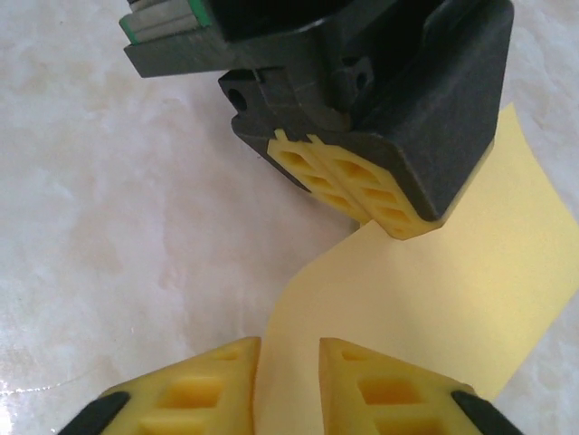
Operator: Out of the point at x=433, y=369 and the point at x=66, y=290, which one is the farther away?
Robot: The point at x=433, y=369
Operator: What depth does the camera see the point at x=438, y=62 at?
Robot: Approximately 7.3 cm
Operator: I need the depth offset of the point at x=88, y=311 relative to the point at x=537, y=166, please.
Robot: Approximately -7.3 cm
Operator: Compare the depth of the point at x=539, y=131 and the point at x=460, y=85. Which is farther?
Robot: The point at x=539, y=131
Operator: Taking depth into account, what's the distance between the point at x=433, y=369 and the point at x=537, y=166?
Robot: Approximately 12.9 cm
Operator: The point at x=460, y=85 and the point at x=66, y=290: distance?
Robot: Approximately 13.2 cm
